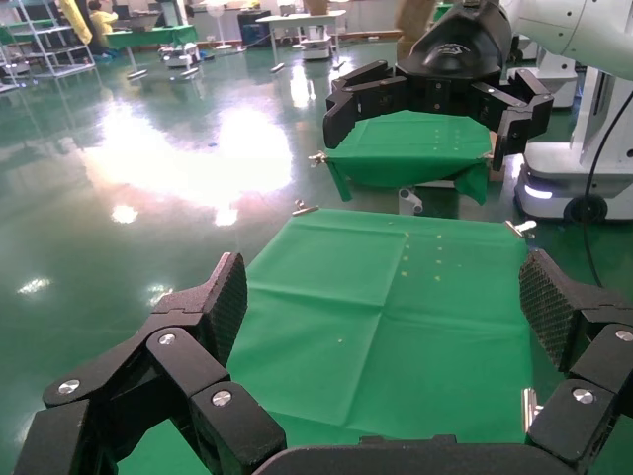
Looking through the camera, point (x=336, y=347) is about 71 centimeters away.
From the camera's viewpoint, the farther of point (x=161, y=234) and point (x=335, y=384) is point (x=161, y=234).
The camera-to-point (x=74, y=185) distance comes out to 286 centimeters.
